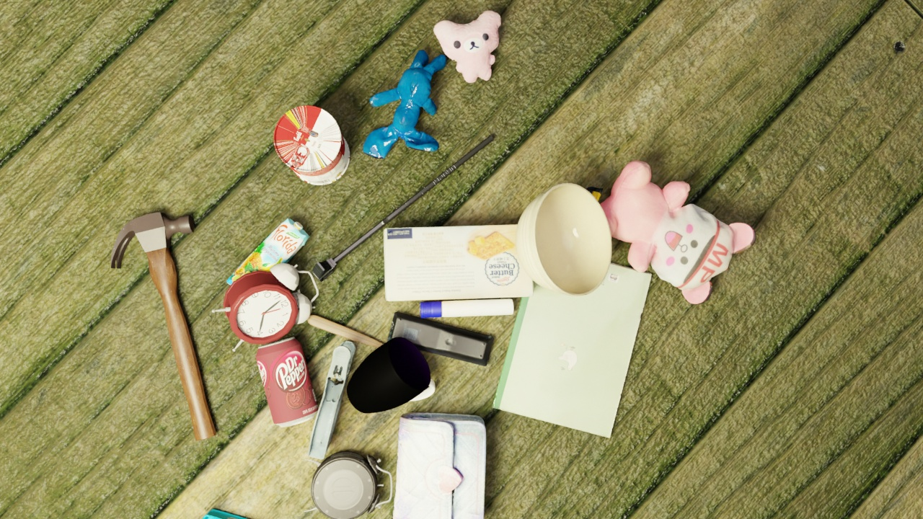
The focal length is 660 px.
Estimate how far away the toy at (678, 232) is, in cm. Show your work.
Opposite edges: (611, 190), (727, 268)
Real size parallel to the image plane: about 20.1 cm
Size in the image = sqrt((727 - 611)^2 + (268 - 190)^2) = 140 px
Depth = focal length * real size / size in the image = 660 * 20.1 / 140 = 94.8 cm
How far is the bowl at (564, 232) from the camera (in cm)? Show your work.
Opposite edges: (565, 182), (565, 293)
Real size parallel to the image plane: about 15.1 cm
Size in the image = 293 - 182 = 111 px
Depth = focal length * real size / size in the image = 660 * 15.1 / 111 = 89.8 cm
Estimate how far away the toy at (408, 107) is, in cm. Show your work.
Opposite edges: (419, 50), (419, 150)
Real size parallel to the image plane: about 14.3 cm
Size in the image = 150 - 50 = 100 px
Depth = focal length * real size / size in the image = 660 * 14.3 / 100 = 94.4 cm
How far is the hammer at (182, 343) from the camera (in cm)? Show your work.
Opposite edges: (172, 220), (196, 440)
Real size parallel to the image plane: about 31.1 cm
Size in the image = sqrt((196 - 172)^2 + (440 - 220)^2) = 221 px
Depth = focal length * real size / size in the image = 660 * 31.1 / 221 = 92.9 cm
